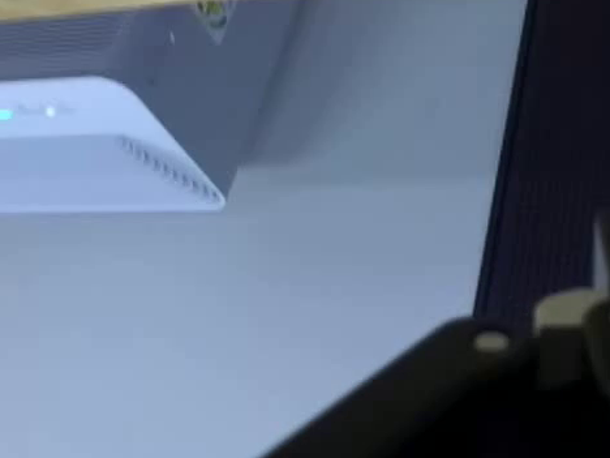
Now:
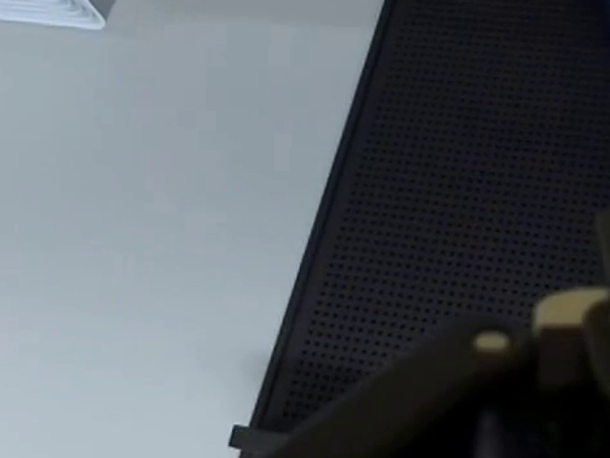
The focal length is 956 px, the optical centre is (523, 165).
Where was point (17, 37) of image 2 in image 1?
[135, 227]
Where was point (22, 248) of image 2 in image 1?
[155, 443]
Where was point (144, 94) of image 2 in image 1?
[267, 269]
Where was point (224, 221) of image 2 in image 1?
hidden
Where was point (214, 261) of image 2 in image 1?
hidden
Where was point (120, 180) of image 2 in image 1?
[251, 361]
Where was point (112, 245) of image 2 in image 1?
[249, 431]
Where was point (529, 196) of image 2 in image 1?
out of view
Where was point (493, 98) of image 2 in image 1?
out of view
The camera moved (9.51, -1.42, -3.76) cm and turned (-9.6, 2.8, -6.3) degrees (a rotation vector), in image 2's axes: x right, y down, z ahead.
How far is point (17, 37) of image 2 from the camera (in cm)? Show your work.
Same point in image 1: (135, 227)
Lens distortion: small
Corrected for the turn = (135, 227) rotated by (9.6, -2.8, 6.3) degrees = (81, 19)
Parallax in x = 81 - 17 = 64 px
Pixels from centre = 81 - 523 = -442 px
Depth = (focal length · move right - pixels from centre · move ahead) / parallax = (956 · 9.51 - (-442) · (-3.76)) / 64 = (9091.56 - 1661.92) / 64 = 7429.64 / 64 = 116.1 cm
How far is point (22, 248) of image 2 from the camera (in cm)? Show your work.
Same point in image 1: (155, 443)
Lens distortion: small
Corrected for the turn = (155, 443) rotated by (9.6, -2.8, 6.3) degrees = (93, 236)
Parallax in x = 93 - 22 = 71 px
Pixels from centre = 93 - 523 = -430 px
Depth = (focal length · move right - pixels from centre · move ahead) / parallax = (956 · 9.51 - (-430) · (-3.76)) / 71 = (9091.56 - 1616.8) / 71 = 7474.76 / 71 = 105.3 cm
